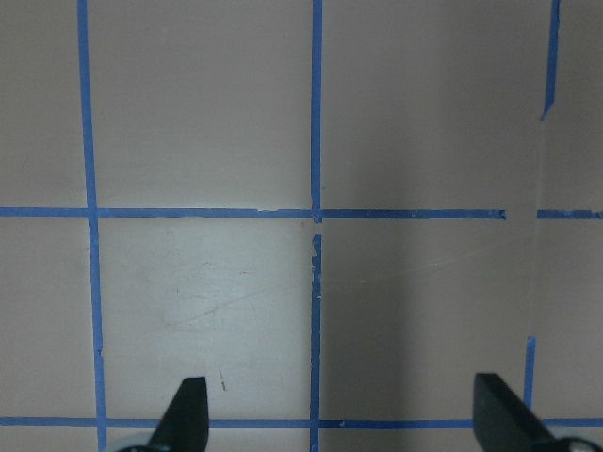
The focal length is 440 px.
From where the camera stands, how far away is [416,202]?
46.7 centimetres

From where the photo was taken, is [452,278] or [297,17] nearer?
[297,17]

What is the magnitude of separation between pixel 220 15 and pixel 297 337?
0.35 m

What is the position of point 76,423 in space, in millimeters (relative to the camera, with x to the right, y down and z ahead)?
(-258, 222, 495)

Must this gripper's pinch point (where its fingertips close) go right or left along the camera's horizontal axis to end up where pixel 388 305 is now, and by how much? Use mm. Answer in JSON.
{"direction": "right", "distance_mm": 80}

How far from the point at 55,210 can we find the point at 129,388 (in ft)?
0.70

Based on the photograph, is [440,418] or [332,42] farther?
[440,418]

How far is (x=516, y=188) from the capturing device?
1.527 feet

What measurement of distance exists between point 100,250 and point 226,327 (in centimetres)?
16.0

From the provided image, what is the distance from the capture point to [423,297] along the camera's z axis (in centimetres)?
47.9

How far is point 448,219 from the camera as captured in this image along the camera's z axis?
18.47 inches

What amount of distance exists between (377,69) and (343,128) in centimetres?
6.9

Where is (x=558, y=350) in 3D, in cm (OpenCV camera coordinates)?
(28.3, 13.7, 48.6)

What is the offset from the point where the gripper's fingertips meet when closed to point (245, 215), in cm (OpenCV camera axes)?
(-7.5, -7.1, 30.8)

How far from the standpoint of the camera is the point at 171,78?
1.481 ft

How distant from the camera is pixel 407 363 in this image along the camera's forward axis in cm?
48.7

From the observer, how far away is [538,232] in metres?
0.47

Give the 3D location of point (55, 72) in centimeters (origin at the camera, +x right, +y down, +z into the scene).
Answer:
(-25.7, -16.0, 45.1)

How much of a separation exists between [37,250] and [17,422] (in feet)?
0.66

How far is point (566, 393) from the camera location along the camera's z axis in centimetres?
49.2

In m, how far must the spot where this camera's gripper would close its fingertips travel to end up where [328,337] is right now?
0.33

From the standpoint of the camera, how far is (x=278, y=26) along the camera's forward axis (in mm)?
446

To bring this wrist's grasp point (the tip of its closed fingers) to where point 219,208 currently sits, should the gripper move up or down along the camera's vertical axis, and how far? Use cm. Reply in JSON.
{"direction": "up", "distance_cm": 7.8}

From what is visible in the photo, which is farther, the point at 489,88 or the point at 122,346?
the point at 122,346

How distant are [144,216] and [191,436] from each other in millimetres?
376
